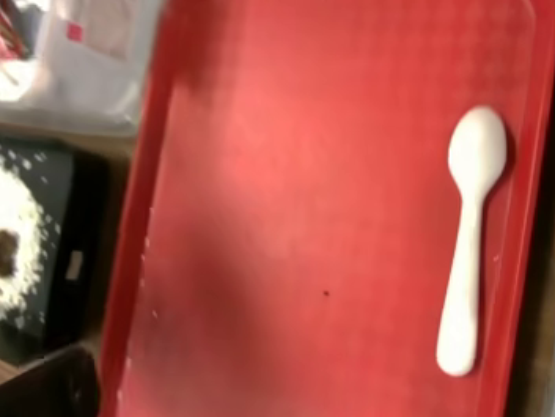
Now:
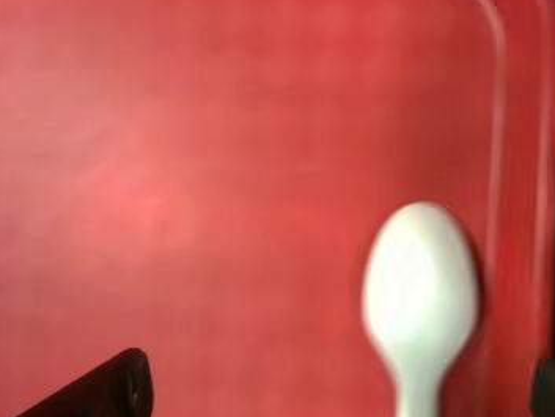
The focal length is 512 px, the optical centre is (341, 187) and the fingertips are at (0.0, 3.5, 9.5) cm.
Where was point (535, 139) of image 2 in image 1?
[542, 69]
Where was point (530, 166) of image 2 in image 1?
[539, 83]
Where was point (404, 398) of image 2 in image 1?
[464, 206]
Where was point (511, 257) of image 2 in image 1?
[528, 130]
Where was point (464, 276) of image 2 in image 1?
[500, 141]
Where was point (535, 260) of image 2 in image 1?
[536, 129]
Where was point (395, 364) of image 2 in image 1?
[460, 188]
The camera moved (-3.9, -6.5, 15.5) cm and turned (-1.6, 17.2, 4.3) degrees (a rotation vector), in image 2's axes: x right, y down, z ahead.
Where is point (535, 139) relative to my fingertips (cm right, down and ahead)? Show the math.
In image 1: (542, 69)
Lens distortion: small
Corrected for the turn = (542, 69) rotated by (1.6, -17.2, -4.3) degrees = (371, 54)
Disparity in x = 371 − 535 = -164 px
Pixels from centre = 371 − 341 = 30 px
Depth = (focal length × move right − pixels from centre × move ahead) / disparity = (512 × (-3.9) − 30 × 15.5) / (-164) = (-1996.8 − 465) / (-164) = -2461.8 / (-164) = 15.0 cm
Right of the camera = (x − centre x) × depth / focal length = (535 − 341) × 15.0 / 512 = 5.7 cm
Down from the camera = (y − centre y) × depth / focal length = (139 − 187) × 15.0 / 512 = -1.4 cm
From the fingertips = (right, down, depth) − fingertips = (5.7, -1.4, 15.0) − (0.0, 3.5, 9.5) = (5.7, -4.9, 5.5) cm
Between the fingers? no
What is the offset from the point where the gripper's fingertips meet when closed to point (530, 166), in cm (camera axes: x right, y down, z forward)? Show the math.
In image 1: (539, 83)
Lens distortion: small
Corrected for the turn = (539, 83) rotated by (1.6, -17.2, -4.3) degrees = (369, 67)
Disparity in x = 369 − 530 = -161 px
Pixels from centre = 369 − 341 = 28 px
Depth = (focal length × move right − pixels from centre × move ahead) / disparity = (512 × (-3.9) − 28 × 15.5) / (-161) = (-1996.8 − 434) / (-161) = -2430.8 / (-161) = 15.1 cm
Right of the camera = (x − centre x) × depth / focal length = (530 − 341) × 15.1 / 512 = 5.6 cm
Down from the camera = (y − centre y) × depth / focal length = (166 − 187) × 15.1 / 512 = -0.6 cm
From the fingertips = (right, down, depth) − fingertips = (5.6, -0.6, 15.1) − (0.0, 3.5, 9.5) = (5.6, -4.1, 5.6) cm
Between the fingers? no
